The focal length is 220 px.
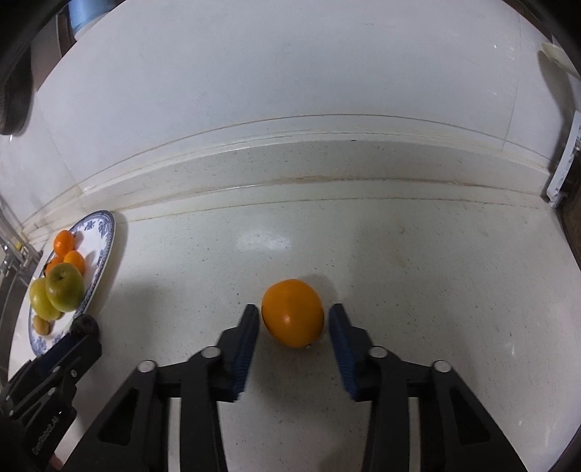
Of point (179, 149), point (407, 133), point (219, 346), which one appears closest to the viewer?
point (219, 346)

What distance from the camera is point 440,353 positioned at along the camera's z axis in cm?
10.2

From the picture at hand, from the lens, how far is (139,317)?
0.138 metres

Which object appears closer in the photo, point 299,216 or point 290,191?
point 299,216

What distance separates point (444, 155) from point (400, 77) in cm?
9.0

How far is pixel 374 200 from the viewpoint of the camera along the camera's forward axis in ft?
0.616

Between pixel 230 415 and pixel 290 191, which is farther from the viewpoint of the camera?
pixel 290 191

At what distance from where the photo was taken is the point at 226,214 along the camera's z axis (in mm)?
197

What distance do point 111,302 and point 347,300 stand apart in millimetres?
200

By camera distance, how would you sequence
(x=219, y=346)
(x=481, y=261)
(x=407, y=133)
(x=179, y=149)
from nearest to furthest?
(x=219, y=346), (x=481, y=261), (x=407, y=133), (x=179, y=149)

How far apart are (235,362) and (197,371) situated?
15mm

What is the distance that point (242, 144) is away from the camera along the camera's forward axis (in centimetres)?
18.8

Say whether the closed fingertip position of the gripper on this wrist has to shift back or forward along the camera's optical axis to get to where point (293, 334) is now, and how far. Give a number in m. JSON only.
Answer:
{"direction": "back", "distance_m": 0.026}

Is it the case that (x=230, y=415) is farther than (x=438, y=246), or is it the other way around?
(x=438, y=246)

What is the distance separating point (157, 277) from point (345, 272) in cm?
15.0

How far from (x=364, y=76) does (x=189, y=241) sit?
20.9 cm

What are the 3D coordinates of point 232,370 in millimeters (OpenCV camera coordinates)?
(-23, 44, 71)

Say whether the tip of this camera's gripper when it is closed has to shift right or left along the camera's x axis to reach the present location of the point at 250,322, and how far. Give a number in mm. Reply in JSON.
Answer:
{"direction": "left", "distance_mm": 22}

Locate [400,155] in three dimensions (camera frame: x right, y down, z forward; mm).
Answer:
(101, -89, 182)

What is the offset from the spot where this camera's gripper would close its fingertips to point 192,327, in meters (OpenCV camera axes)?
(-0.069, 0.016, 0.003)

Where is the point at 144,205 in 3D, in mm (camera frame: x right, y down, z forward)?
(-189, -55, 232)

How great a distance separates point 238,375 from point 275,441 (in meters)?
0.058

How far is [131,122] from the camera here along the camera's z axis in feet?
0.531

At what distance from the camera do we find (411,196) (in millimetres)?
187

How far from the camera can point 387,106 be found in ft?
0.521

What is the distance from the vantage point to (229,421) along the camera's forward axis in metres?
0.093

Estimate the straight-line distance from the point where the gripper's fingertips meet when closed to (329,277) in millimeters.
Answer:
33
